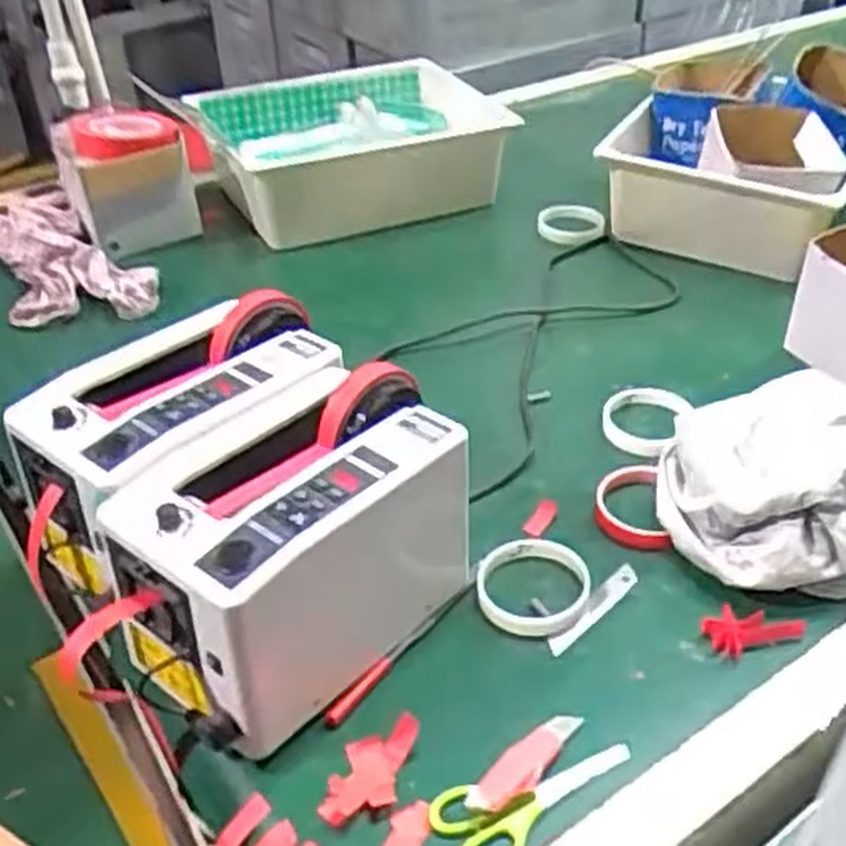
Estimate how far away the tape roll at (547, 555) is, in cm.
72.7
